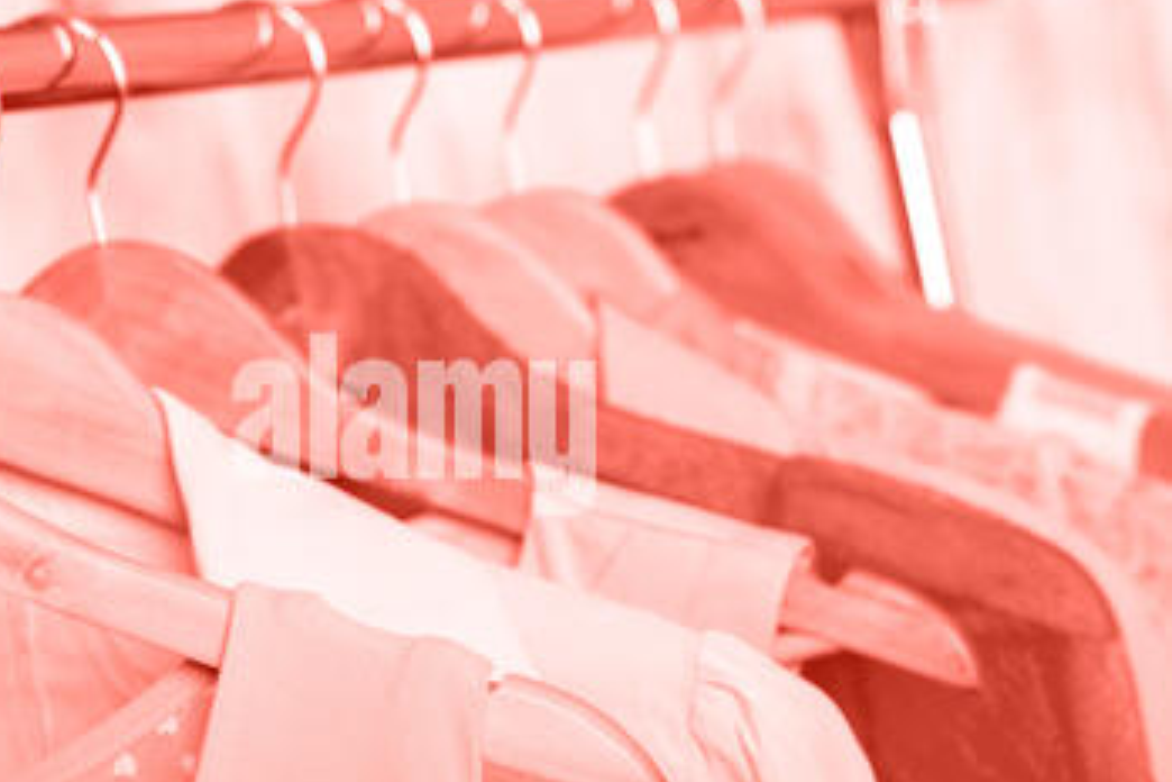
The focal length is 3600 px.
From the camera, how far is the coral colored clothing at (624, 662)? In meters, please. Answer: 0.905 meters
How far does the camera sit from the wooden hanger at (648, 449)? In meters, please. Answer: 1.020 meters
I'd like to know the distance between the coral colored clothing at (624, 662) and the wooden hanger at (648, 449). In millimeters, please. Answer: 128 millimeters
